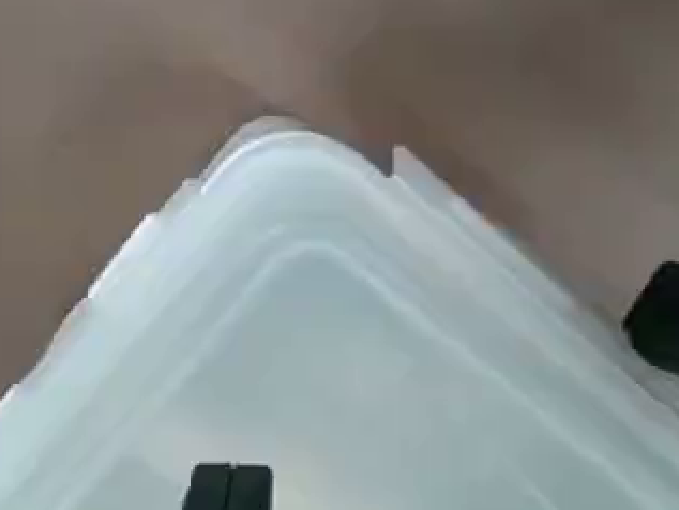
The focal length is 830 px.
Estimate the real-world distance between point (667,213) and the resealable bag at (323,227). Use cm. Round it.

I can't see the resealable bag here.

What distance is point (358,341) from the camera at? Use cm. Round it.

Maybe 18 centimeters.

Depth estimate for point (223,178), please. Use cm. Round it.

16 centimeters.

